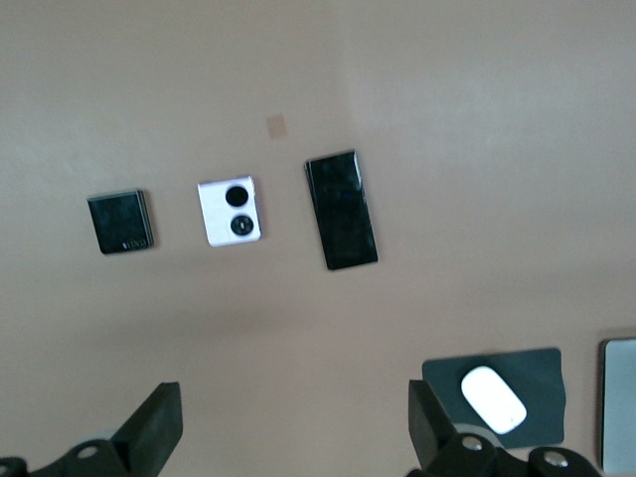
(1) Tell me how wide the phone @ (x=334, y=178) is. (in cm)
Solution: About 6.9 cm across.
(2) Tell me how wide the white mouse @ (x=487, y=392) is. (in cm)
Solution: About 5.8 cm across.
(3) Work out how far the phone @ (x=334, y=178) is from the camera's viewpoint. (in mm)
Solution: That's 519 mm.
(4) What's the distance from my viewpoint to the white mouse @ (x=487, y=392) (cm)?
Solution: The camera is 54.7 cm from the white mouse @ (x=487, y=392).
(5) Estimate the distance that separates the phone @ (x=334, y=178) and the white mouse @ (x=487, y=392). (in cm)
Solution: approx 37.3 cm
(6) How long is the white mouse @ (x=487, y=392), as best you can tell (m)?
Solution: I'd say 0.109 m.
